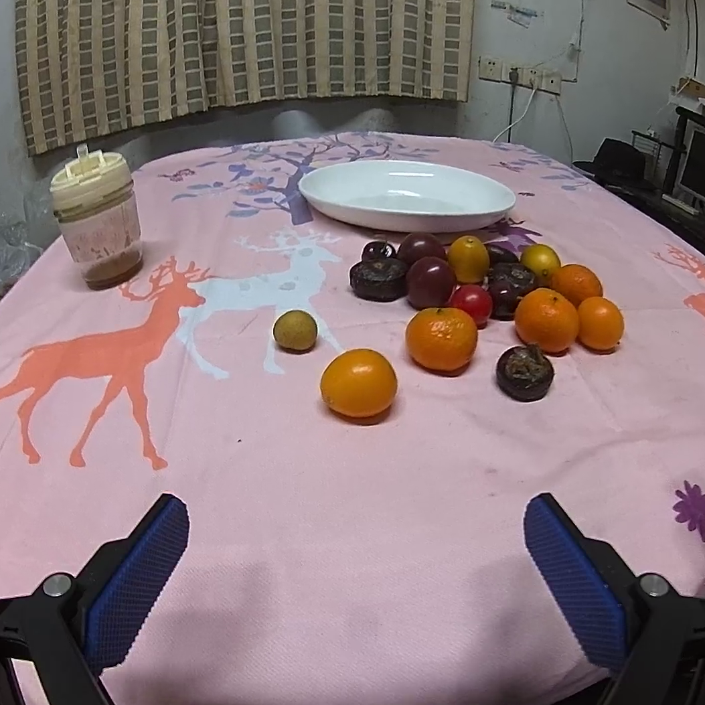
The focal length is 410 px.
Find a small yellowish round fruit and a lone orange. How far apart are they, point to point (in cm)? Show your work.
Small yellowish round fruit: at (294, 330), depth: about 25.1 cm
Lone orange: at (359, 385), depth: about 20.4 cm
Gap across the image: about 5.2 cm
Depth gap = 25.1 - 20.4 = 4.7 cm
Distance = sqrt(gap across the image^2 + depth gap^2) = sqrt(5.2^2 + 4.7^2) = 7.0 cm
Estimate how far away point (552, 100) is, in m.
1.119
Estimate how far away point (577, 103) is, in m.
1.123
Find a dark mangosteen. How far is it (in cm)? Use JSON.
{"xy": [525, 371], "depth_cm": 22.1}
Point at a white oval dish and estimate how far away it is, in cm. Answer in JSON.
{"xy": [408, 195], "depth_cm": 49.6}
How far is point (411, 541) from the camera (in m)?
0.158
